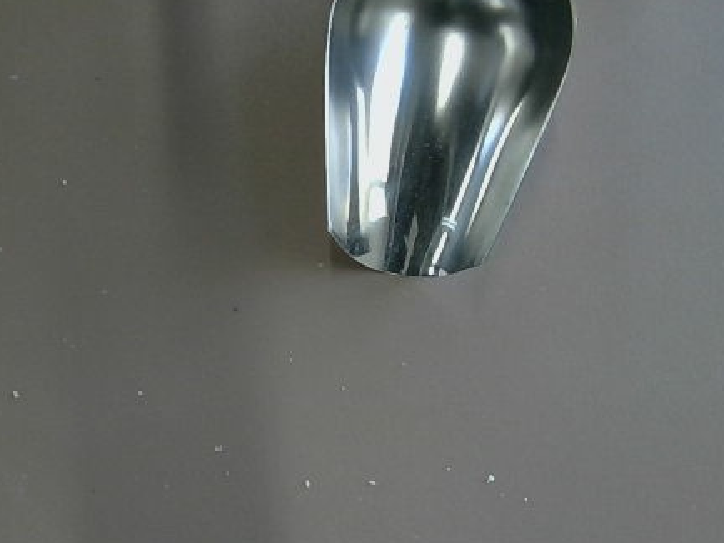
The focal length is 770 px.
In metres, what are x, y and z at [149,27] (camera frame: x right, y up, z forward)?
(-0.096, 0.111, 0.343)

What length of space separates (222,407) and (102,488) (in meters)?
0.07

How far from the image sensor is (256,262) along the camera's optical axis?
34.3 cm

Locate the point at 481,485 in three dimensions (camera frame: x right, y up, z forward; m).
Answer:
(0.052, -0.094, 0.344)

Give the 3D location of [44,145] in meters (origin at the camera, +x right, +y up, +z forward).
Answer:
(-0.144, 0.057, 0.342)

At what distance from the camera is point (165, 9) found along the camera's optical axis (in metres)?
0.34

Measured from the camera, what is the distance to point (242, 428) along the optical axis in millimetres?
342

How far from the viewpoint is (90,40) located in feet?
1.12

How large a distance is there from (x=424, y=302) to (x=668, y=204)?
0.12 meters

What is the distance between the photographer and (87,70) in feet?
1.12

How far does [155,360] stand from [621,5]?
0.852 feet

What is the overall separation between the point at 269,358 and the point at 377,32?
0.15m

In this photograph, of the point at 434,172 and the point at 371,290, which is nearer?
the point at 434,172

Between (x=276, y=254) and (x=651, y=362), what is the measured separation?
0.17 meters

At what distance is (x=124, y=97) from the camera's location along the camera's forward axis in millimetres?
343

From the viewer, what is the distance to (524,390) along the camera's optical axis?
0.34 metres

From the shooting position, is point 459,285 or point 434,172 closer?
point 434,172

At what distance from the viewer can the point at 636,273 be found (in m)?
0.35

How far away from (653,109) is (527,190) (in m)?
0.07

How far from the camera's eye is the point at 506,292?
34.6 cm

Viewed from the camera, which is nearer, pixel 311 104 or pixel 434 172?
pixel 434 172
